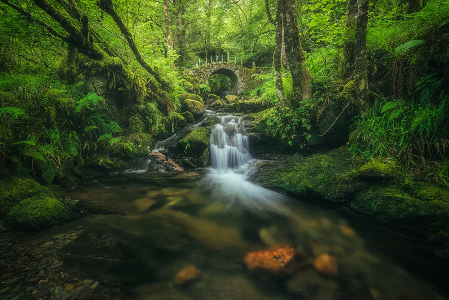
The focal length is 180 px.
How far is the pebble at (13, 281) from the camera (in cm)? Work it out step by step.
Opposite edges: (4, 284), (20, 278)
True size ≈ 15.6 cm
Apparent size = √((20 − 4)² + (284 − 278)²) = 17 px
Depth = focal length × true size / apparent size = 180 × 15.6 / 17 = 165.2 cm
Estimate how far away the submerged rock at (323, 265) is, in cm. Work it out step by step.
Opposite edges: (312, 264), (337, 264)
True size ≈ 31.5 cm
Apparent size = 337 − 312 = 25 px
Depth = focal length × true size / apparent size = 180 × 31.5 / 25 = 226.8 cm
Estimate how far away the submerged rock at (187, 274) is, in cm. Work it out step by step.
Opposite edges: (173, 281), (200, 269)
True size ≈ 33.2 cm
Apparent size = √((200 − 173)² + (281 − 269)²) = 30 px
Depth = focal length × true size / apparent size = 180 × 33.2 / 30 = 199.2 cm
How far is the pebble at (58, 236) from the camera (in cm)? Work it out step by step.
Opposite edges: (51, 238), (65, 234)
True size ≈ 19.5 cm
Apparent size = √((65 − 51)² + (238 − 234)²) = 15 px
Depth = focal length × true size / apparent size = 180 × 19.5 / 15 = 234.0 cm
